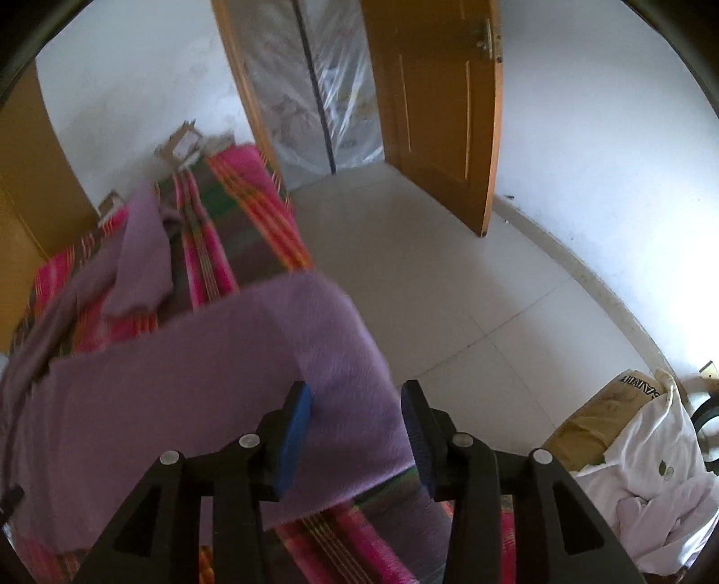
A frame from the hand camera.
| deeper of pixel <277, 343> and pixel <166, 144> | pixel <166, 144> |
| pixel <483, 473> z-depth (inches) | 2.4 |
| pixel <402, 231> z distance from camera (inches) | 49.6 |
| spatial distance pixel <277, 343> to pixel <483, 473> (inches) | 4.6 |
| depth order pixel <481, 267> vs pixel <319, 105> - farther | pixel <319, 105> |
